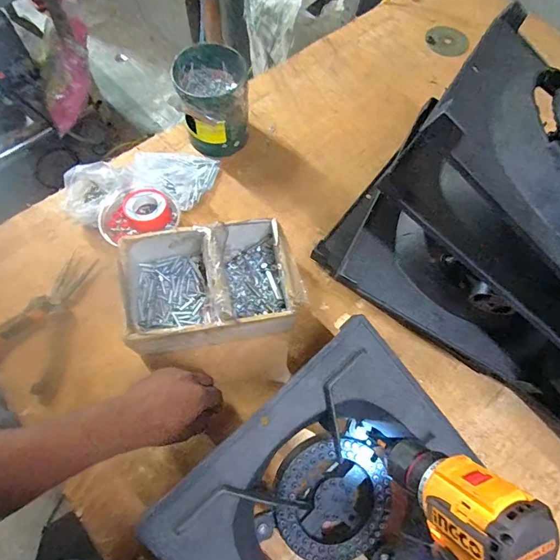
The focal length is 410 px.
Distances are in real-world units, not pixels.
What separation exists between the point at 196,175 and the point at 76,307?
0.275 meters

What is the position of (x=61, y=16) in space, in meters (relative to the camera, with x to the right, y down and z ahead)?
(-0.669, -0.805, 1.292)

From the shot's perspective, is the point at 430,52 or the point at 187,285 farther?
the point at 430,52

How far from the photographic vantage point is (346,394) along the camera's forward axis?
16.55 inches

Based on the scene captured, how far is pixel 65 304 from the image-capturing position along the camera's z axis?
22.92 inches

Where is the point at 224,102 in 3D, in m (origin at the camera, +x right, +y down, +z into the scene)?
(-0.082, -0.263, 0.617)

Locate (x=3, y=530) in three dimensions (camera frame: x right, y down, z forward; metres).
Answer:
(-0.827, 0.749, 1.217)

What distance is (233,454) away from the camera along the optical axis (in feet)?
1.267

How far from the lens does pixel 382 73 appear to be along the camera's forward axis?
0.785m

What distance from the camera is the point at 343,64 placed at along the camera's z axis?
80.8cm

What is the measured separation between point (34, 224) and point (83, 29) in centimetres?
117.1

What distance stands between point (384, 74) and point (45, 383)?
0.764 metres

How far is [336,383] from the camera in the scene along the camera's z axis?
1.362 ft

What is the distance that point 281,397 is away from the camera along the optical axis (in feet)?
1.330

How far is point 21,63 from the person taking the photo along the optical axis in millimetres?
1469

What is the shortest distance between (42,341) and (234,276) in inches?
10.78

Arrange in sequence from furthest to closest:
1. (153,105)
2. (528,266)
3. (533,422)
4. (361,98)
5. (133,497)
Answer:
(153,105) → (361,98) → (533,422) → (133,497) → (528,266)

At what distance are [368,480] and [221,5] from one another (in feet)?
4.965

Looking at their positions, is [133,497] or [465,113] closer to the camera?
[465,113]

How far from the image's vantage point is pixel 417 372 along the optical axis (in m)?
0.569

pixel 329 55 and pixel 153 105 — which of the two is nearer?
pixel 329 55

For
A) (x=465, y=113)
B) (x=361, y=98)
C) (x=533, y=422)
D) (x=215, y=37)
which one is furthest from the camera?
(x=215, y=37)

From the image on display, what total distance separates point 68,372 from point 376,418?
39.5cm
